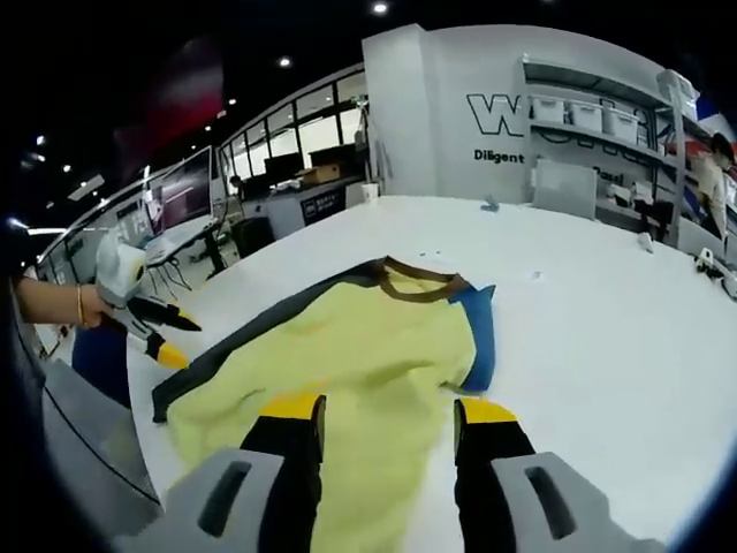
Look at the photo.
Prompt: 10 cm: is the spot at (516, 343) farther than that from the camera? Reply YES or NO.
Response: YES

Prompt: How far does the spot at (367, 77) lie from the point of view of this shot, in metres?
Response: About 2.114 m

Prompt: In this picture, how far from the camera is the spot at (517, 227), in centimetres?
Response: About 59.9 cm

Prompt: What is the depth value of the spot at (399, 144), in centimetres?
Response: About 238.9 cm

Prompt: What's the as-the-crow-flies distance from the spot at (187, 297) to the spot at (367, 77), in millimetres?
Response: About 3029 mm

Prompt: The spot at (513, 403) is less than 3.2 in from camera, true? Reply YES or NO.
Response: NO

